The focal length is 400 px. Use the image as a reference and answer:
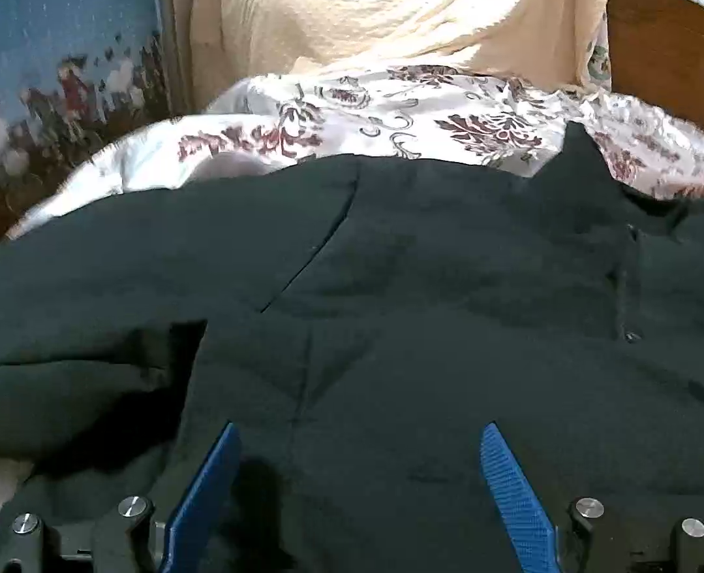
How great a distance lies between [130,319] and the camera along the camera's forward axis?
16.0 cm

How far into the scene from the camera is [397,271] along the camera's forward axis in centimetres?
21.6

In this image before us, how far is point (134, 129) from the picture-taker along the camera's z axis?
83.5 cm

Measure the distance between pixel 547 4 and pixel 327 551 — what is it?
131.4cm

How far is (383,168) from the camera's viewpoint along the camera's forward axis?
0.953 ft

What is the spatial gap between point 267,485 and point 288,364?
0.053 metres

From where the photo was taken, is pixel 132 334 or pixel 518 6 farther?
pixel 518 6

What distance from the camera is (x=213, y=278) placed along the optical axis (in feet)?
0.637

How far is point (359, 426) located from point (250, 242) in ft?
0.404

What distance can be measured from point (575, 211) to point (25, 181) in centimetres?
88.9

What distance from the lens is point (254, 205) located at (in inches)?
9.87

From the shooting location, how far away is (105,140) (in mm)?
750

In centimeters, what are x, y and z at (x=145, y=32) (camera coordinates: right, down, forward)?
(-52.0, -65.9, 77.2)

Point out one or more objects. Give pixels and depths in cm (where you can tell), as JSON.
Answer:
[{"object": "wooden headboard", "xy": [682, 57]}, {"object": "floral bedspread", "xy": [354, 107], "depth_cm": 46.6}, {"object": "large dark puffer jacket", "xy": [483, 303], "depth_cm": 20.6}]

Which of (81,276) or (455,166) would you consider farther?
(455,166)

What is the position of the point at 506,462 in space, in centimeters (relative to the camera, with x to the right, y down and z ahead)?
(4.1, 4.6, 9.4)

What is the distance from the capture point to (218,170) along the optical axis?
0.311 metres

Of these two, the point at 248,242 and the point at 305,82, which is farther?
the point at 305,82
